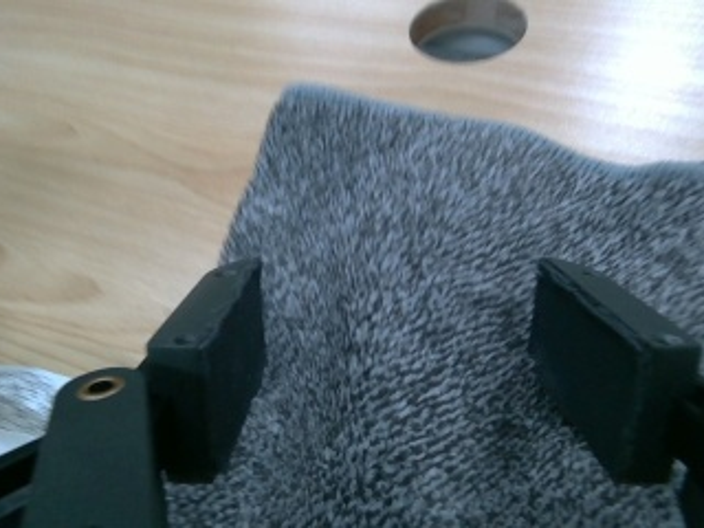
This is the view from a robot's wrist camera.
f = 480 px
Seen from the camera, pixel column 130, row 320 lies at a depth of 16.0 cm.
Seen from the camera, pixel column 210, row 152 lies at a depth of 19.6 cm.
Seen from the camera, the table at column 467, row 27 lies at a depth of 22.0 cm.
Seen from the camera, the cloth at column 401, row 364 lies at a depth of 10.9 cm.
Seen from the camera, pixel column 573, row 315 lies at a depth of 8.4 cm.
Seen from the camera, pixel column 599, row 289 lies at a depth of 8.3 cm.
